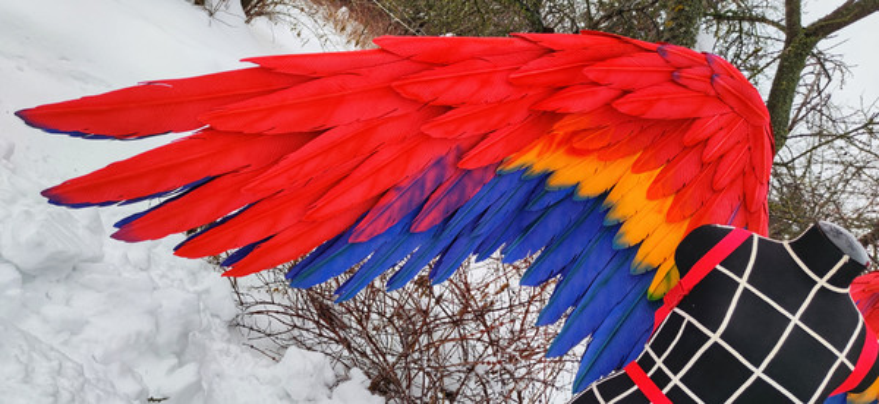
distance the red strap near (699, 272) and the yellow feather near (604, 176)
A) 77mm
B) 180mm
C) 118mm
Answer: B
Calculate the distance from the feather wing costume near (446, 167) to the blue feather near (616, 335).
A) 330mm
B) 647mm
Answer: A
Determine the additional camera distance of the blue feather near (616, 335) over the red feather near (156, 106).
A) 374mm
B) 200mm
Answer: B
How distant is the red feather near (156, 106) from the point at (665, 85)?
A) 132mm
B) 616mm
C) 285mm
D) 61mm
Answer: B
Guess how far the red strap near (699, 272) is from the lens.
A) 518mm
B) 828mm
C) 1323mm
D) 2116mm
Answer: B
